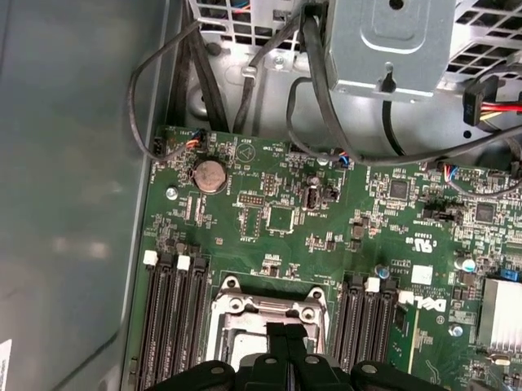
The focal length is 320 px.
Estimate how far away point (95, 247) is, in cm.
15.8
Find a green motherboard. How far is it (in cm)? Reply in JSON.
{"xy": [274, 217], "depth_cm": 21.0}
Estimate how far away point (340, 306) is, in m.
0.207
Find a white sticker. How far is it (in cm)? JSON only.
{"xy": [421, 273], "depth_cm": 20.9}
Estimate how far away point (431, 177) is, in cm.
21.0
